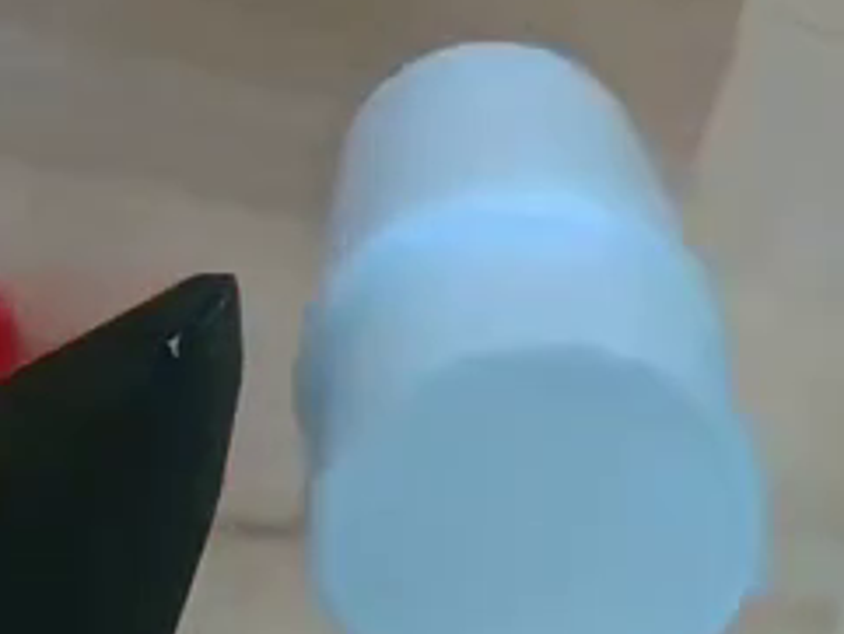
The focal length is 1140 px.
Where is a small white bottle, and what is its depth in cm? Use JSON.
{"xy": [523, 359], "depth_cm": 8.1}
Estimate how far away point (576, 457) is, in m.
0.083
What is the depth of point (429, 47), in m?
0.146
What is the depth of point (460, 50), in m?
0.142
